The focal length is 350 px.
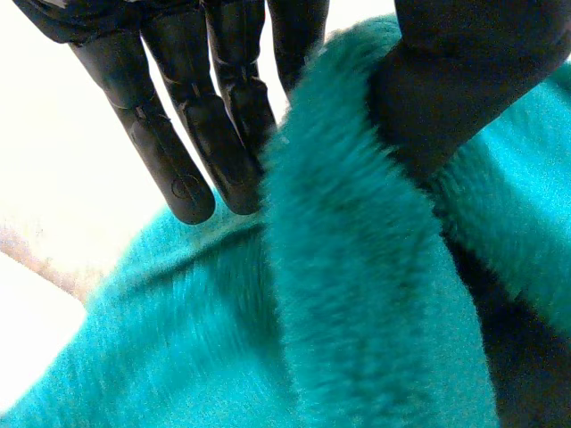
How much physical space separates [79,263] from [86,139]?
17.0 centimetres

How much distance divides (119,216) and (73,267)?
0.308ft

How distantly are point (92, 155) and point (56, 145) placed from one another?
0.138ft

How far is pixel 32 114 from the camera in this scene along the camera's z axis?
432 mm

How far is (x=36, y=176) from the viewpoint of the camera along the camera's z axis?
0.446 metres

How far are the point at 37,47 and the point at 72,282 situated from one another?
30.4 centimetres

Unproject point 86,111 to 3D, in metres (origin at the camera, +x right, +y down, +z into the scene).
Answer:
(-0.259, -0.137, 0.452)

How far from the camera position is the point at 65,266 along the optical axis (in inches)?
18.81

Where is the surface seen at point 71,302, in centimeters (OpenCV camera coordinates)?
(-28.8, 11.5, 46.6)

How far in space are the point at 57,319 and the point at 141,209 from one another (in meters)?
0.172

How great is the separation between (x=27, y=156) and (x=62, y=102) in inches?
3.20

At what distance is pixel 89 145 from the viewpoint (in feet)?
1.510

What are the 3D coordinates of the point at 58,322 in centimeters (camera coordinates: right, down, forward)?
(-27.8, 12.9, 42.4)

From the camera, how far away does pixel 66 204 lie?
0.464 metres

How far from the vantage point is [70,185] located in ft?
1.514

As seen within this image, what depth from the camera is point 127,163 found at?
0.480 meters

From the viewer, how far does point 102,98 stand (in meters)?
0.455

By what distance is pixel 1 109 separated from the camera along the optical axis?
1.381 feet
